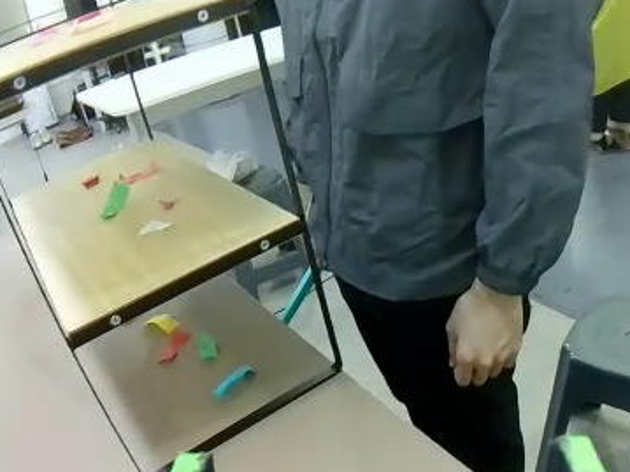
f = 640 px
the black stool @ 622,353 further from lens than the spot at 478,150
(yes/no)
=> Yes.
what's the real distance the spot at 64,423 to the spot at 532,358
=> 136.6 cm.
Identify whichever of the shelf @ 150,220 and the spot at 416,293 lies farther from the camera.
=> The spot at 416,293.
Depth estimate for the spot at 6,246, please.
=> 105.5 cm.
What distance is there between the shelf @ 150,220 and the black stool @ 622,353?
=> 94.1 cm.
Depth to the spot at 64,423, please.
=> 59.3 cm.
